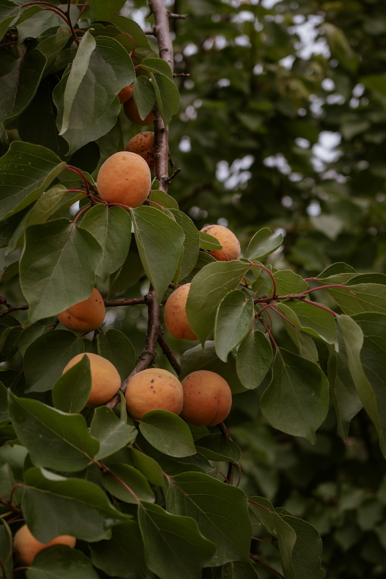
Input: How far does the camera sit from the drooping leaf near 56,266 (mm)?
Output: 584 millimeters
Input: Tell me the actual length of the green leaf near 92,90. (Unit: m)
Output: 0.095 meters
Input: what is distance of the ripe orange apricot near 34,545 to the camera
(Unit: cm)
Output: 52.4 centimeters
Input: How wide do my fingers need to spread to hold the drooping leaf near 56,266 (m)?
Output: 0.054 meters
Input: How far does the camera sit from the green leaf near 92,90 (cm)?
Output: 65.7 centimeters
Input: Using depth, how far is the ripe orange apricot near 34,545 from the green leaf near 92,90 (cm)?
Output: 34.6 centimeters
